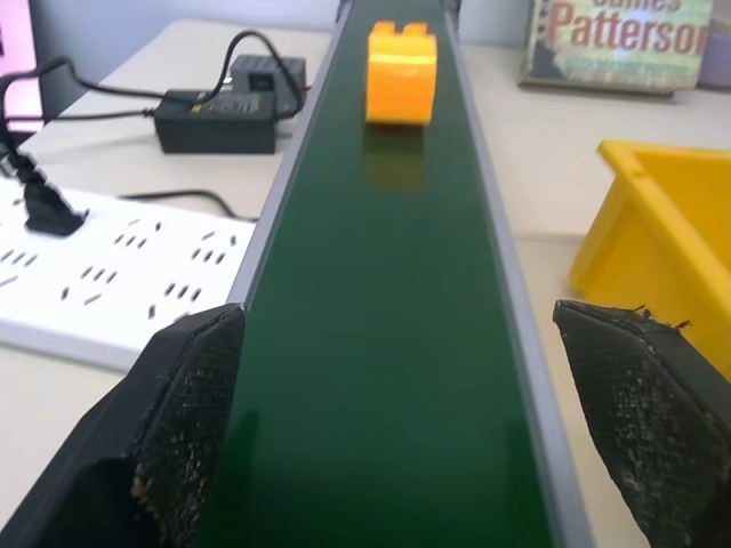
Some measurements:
Depth reading at the conveyor located at (395, 343)? Use m. Leave out the unit. Answer: 0.139
Please compute the straight-line distance between the spot at pixel (467, 323) and the conveyor located at (395, 343). Use m. Leave out the unit. Answer: 0.025
the spot at pixel (230, 335) or the block located at (402, 73) nearer to camera Answer: spot at pixel (230, 335)
